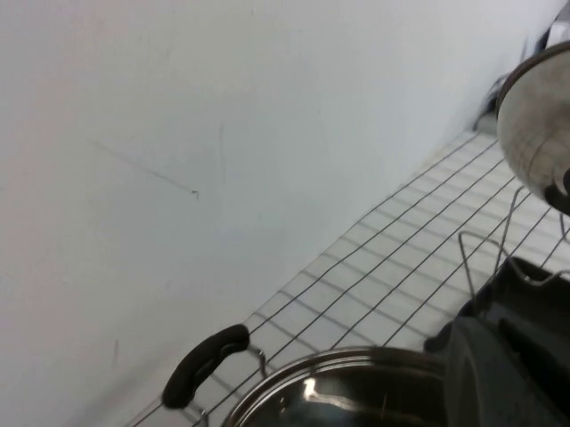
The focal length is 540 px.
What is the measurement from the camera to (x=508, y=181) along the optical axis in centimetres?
91.5

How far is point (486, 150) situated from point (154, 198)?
0.76 m

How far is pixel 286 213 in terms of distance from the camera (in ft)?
2.03

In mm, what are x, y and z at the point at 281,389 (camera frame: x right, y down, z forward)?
(0, 127, 405)

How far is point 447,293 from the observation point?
682 mm

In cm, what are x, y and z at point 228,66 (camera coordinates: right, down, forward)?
(-4.4, -12.7, 44.1)

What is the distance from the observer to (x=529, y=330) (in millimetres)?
102

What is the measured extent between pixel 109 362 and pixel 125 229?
0.13 m

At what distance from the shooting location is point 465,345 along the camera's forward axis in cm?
10.0

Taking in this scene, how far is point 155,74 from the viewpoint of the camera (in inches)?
15.29

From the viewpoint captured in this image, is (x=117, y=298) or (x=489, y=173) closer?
(x=117, y=298)

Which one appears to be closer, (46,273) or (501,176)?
(46,273)

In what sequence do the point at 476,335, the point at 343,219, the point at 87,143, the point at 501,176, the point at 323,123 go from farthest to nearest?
the point at 501,176 → the point at 343,219 → the point at 323,123 → the point at 87,143 → the point at 476,335

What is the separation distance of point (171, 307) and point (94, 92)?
9.42 inches

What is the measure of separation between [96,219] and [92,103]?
92 mm

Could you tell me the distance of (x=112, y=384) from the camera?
1.626ft

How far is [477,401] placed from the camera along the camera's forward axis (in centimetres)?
8.3
